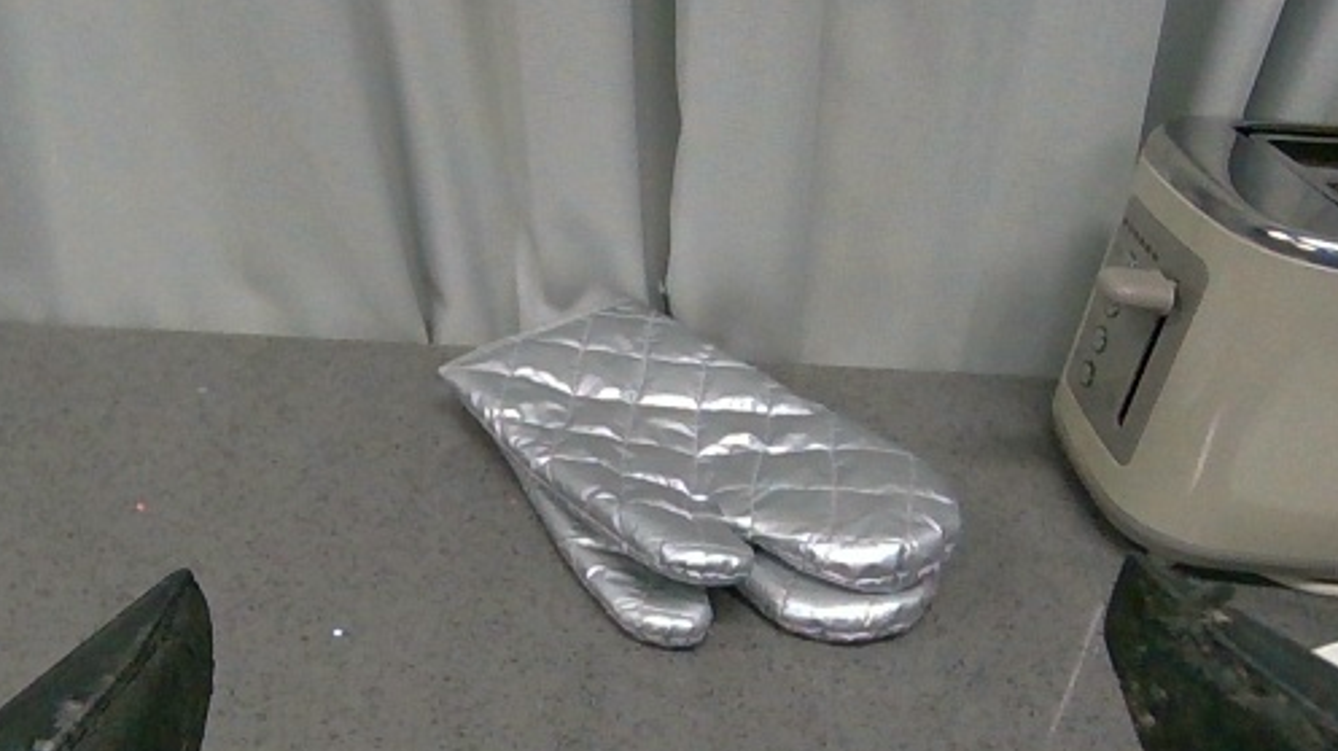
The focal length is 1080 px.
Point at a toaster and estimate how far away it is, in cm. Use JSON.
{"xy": [1231, 394], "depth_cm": 48.0}
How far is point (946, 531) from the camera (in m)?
0.491
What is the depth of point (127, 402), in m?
0.641
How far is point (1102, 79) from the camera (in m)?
0.578
